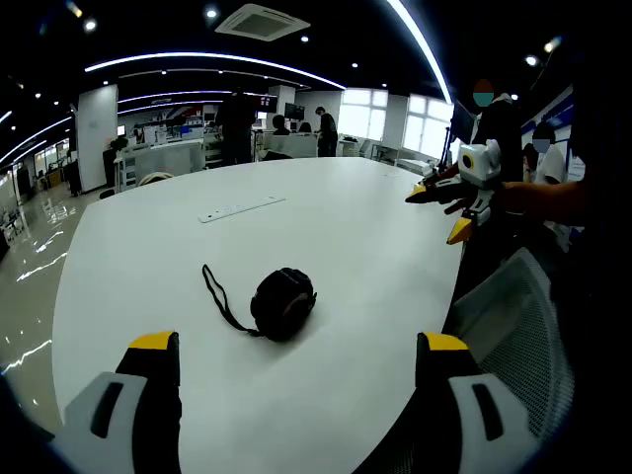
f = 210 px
Along the viewing direction, how far away is the spot at x=152, y=256 in centimetres? 35.9 cm
Give me the range from the camera to the spot at x=304, y=141. Measure in centimetres. 207.5 cm
What distance separates the spot at x=307, y=335 from the camera in centimetres? 26.8 cm
Is the spot at x=229, y=356 or the spot at x=331, y=219 the nearer one? the spot at x=229, y=356
Would you say the spot at x=205, y=337 lies more than 40 cm from where the camera is? nope
Estimate how far from the lens the spot at x=151, y=257 is. Measure in centimetres. 35.5 cm
need distance the spot at x=307, y=335 to the spot at x=229, y=356
Measure in centimetres. 11.0 cm
